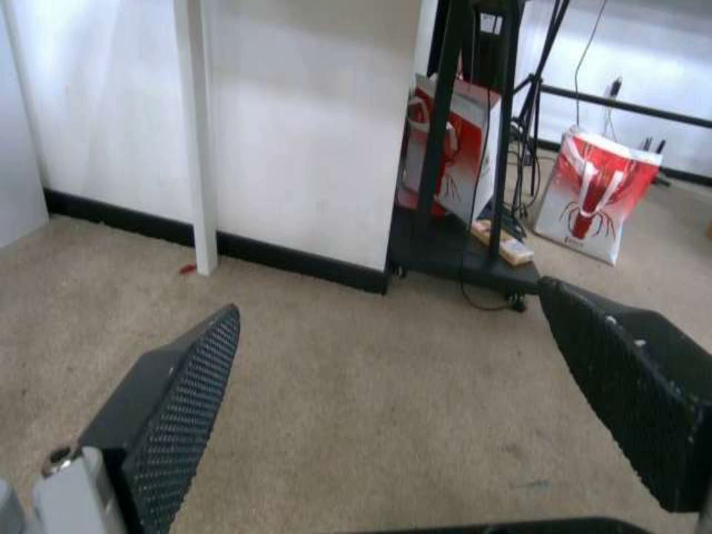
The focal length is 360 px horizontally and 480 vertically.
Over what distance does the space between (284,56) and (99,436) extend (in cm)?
78.0

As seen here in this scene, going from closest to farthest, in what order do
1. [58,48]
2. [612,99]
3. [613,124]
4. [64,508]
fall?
[64,508], [58,48], [612,99], [613,124]

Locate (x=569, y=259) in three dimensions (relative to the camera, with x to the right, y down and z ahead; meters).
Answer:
(0.758, -0.038, 1.282)

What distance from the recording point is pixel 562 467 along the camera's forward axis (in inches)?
24.78

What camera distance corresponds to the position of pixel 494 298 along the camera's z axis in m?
1.00

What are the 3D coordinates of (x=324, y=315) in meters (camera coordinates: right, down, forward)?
(-0.073, 0.071, 0.824)

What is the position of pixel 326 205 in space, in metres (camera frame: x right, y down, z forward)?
(-0.071, -0.123, 0.861)

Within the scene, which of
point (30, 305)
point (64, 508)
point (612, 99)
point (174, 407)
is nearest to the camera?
point (64, 508)

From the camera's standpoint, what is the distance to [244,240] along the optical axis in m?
0.91

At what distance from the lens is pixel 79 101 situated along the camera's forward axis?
0.83m

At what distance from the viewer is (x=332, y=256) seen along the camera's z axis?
0.91m

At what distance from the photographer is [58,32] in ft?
2.56

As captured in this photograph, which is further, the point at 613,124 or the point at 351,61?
the point at 613,124

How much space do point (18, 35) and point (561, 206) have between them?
1596 mm

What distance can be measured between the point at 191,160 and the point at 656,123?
311.9cm

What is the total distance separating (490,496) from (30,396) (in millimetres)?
729

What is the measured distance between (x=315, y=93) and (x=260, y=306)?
1.214ft

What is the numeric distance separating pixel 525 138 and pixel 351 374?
1.20m

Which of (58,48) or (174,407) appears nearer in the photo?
(174,407)

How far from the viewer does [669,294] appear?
121.7 centimetres

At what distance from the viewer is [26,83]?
82.5 cm

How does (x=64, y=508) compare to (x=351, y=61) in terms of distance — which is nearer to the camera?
(x=64, y=508)

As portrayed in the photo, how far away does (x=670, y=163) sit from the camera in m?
2.64
